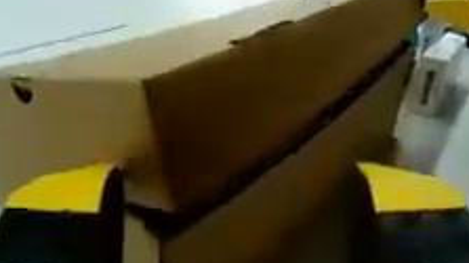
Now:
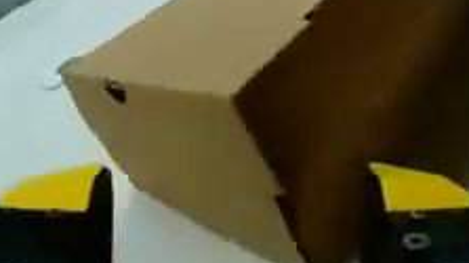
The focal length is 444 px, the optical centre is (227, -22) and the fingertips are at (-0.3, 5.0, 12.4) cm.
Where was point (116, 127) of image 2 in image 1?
[5, 128]
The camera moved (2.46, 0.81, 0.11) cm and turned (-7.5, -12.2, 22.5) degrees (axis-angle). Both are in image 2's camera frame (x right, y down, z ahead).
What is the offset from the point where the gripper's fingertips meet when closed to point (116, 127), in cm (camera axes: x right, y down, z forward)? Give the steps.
In image 1: (5, 128)
Lens distortion: too large to triangulate
Depth: about 20.6 cm
Right of the camera: about -5.5 cm
Down from the camera: about 7.4 cm
From the fingertips = (right, down, depth) - fingertips = (-5.5, 7.4, 20.6) - (-0.3, 5.0, 12.4) = (-5.2, 2.4, 8.2) cm
Would closing now pinch that exact spot? no
